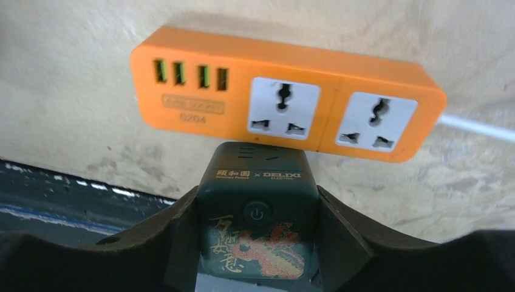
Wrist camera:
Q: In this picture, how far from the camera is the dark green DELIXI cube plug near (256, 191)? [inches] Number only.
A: 5
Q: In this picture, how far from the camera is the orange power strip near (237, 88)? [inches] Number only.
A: 5
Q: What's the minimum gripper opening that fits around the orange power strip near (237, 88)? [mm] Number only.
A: 56
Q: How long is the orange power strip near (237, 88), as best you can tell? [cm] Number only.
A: 16
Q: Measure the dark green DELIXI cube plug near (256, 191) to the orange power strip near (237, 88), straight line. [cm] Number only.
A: 5
